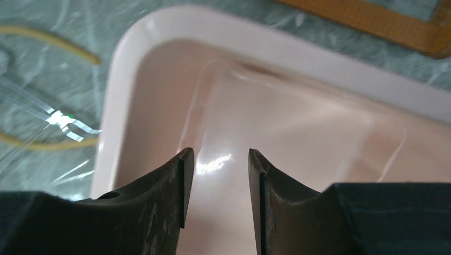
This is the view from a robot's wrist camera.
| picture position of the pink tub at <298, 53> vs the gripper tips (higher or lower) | Higher. |
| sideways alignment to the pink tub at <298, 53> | Right: 3 centimetres. |
